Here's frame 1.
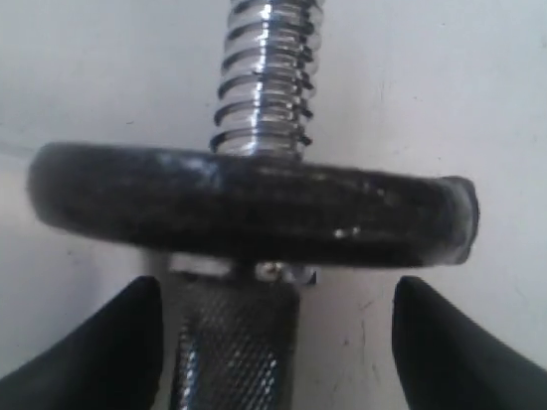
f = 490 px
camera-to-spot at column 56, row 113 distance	147 mm
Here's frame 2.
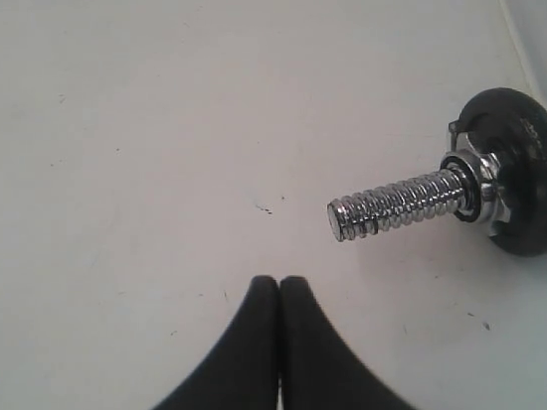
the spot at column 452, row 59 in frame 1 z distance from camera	183 mm
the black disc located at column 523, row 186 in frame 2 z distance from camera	239 mm
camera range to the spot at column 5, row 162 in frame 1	142 mm
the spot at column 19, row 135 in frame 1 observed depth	144 mm
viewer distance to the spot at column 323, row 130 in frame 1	167 mm
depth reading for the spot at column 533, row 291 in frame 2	265 mm
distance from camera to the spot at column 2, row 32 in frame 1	150 mm
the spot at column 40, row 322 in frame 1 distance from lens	135 mm
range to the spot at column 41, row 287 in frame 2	300 mm
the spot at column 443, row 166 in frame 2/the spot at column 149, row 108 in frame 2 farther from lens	the spot at column 149, row 108 in frame 2
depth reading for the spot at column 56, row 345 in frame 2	270 mm
